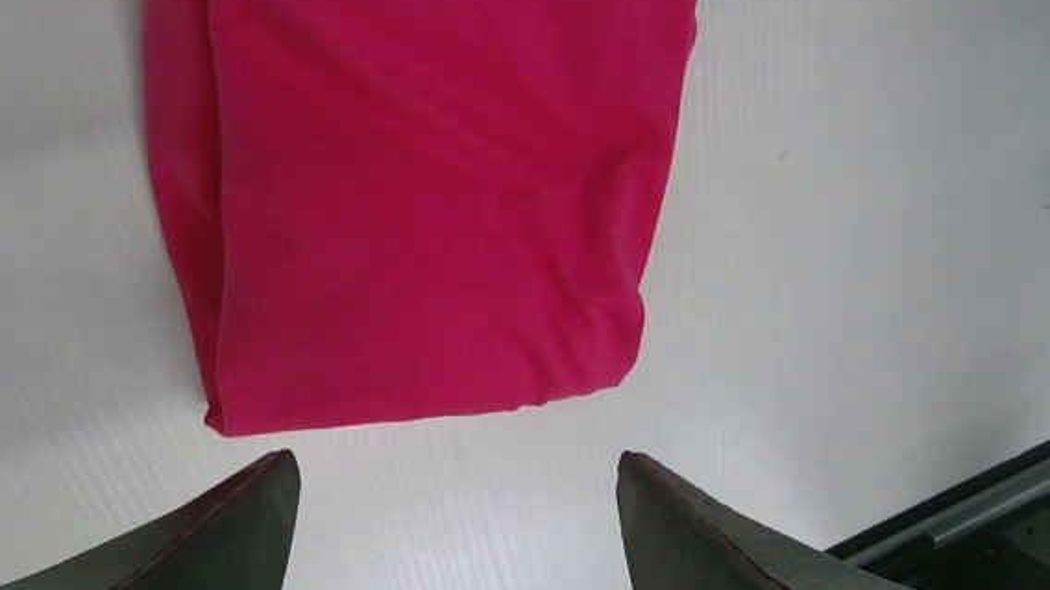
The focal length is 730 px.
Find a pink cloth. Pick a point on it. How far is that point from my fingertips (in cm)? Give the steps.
Where the fingertips would meet: pixel (457, 467), depth ≈ 14.9 cm
Pink cloth: pixel (411, 126), depth ≈ 23.4 cm
Ahead = object depth − fingertip depth = 23.4 − 14.9 = 8.5 cm
Right of the fingertips ≈ -1.6 cm
Down from the fingertips ≈ -10.0 cm
Total distance = √(ahead² + right² + down²) = √(8.5² + (-1.6)² + (-10.0)²) = 13.2 cm
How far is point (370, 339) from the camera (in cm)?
25.2
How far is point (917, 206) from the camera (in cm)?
39.5
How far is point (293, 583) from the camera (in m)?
0.329
